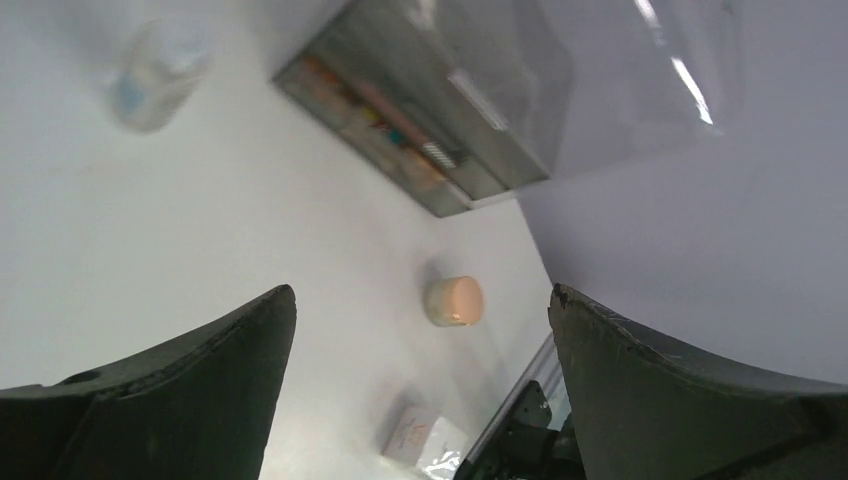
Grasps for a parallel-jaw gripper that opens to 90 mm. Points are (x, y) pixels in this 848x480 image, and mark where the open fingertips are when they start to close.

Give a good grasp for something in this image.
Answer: [[446, 270], [452, 335]]

